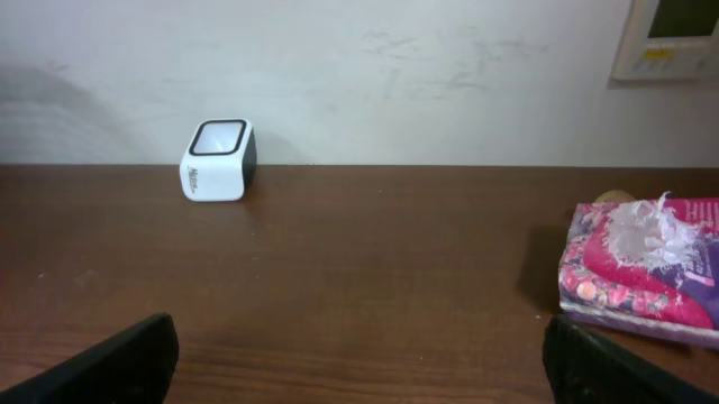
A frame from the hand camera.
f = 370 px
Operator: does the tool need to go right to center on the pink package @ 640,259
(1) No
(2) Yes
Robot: 2
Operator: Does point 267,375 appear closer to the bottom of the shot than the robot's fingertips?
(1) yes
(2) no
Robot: 1
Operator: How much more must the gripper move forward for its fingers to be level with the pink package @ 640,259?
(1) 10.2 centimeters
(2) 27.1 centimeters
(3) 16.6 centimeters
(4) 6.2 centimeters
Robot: 3
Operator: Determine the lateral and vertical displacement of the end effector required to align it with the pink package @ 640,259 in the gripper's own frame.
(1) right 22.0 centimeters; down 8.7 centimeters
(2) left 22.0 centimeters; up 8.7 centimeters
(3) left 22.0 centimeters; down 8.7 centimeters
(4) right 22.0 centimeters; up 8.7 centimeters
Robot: 1
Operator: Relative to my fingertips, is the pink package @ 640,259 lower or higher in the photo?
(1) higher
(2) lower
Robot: 1
